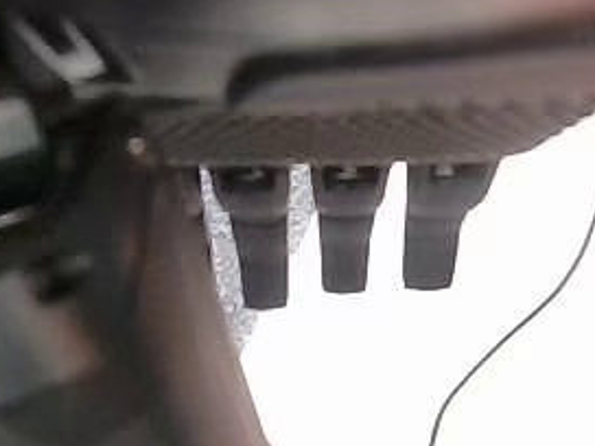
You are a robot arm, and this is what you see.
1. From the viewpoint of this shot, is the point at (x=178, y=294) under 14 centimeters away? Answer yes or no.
Yes.
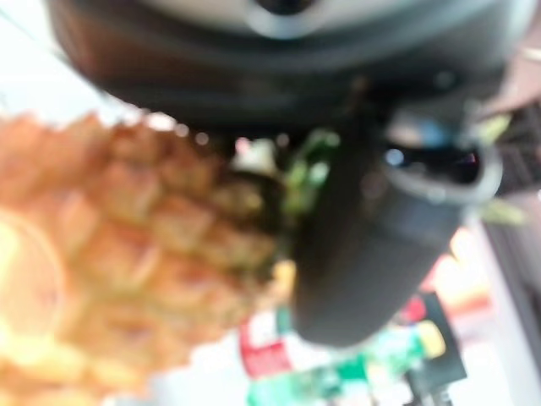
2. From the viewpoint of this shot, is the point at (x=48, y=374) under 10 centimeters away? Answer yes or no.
Yes.
